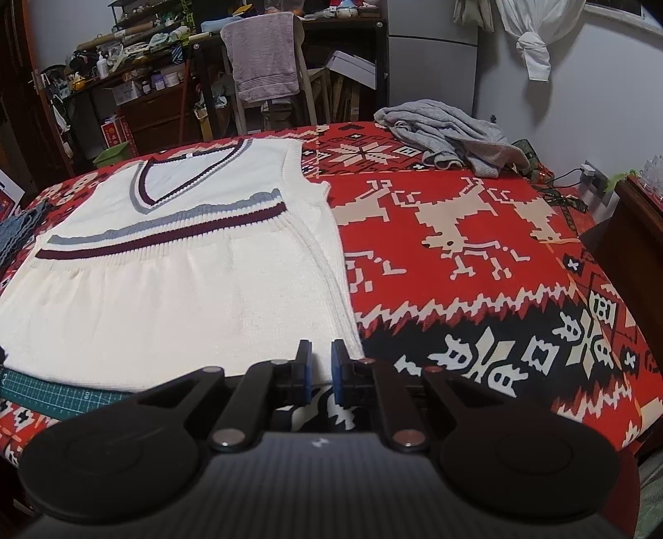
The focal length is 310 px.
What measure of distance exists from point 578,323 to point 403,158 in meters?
0.29

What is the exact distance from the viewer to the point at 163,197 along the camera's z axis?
1.135ft

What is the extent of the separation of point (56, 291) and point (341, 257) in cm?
28.4

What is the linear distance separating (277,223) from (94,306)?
0.18 meters

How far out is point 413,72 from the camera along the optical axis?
49.86 inches

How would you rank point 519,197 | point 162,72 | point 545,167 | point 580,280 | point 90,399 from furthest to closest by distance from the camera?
point 162,72 → point 545,167 → point 519,197 → point 580,280 → point 90,399

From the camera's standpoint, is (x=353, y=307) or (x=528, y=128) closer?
(x=353, y=307)

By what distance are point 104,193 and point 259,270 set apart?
0.36 m

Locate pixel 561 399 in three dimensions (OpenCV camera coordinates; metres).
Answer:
(0.144, 0.075, 0.128)

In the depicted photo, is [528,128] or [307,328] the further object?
[528,128]

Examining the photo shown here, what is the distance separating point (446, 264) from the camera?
224mm

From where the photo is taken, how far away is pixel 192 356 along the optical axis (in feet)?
0.57

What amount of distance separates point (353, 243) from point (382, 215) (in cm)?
4.8

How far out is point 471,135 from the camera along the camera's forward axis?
0.33m

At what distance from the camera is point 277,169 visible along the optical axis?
355mm

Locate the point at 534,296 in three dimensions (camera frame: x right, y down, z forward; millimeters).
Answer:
(159, 17, 187)

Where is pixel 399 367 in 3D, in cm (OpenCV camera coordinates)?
(4.6, 5.4, 16.8)

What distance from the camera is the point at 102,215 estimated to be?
33.4 centimetres

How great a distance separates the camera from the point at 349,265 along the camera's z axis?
23.4 centimetres

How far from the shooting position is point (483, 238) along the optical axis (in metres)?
0.24

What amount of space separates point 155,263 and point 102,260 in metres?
0.07

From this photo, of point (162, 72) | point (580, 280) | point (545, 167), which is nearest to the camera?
point (580, 280)

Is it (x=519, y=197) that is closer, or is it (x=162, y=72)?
(x=519, y=197)
